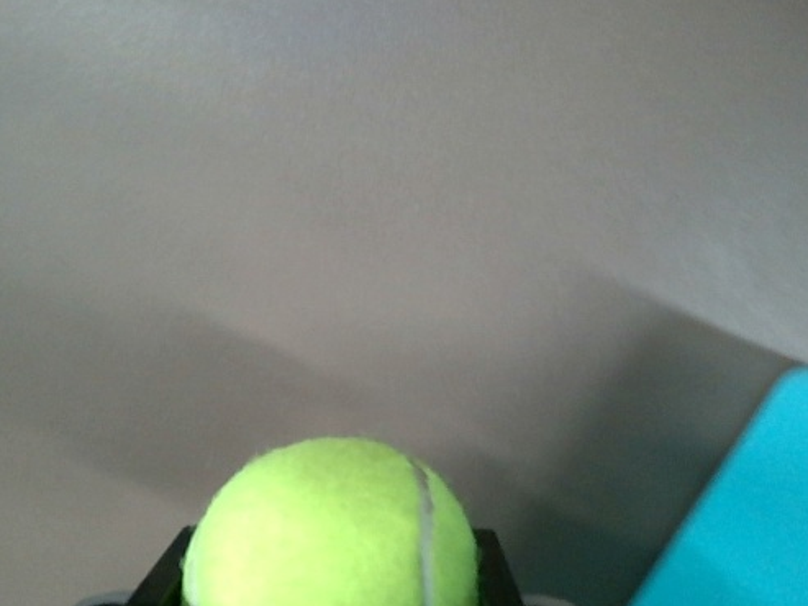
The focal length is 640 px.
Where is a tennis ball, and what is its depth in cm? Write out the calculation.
Location: (331, 569)
Edges: (184, 578), (476, 578)
Size in pixels = 476 - 184 = 292 px
Real size ~ 6.2 cm
Distance = focal length * real size / size in pixels = 640 * 6.2 / 292 = 13.6 cm
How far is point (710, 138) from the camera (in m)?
0.201
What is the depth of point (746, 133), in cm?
20.1
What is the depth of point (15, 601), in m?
0.241
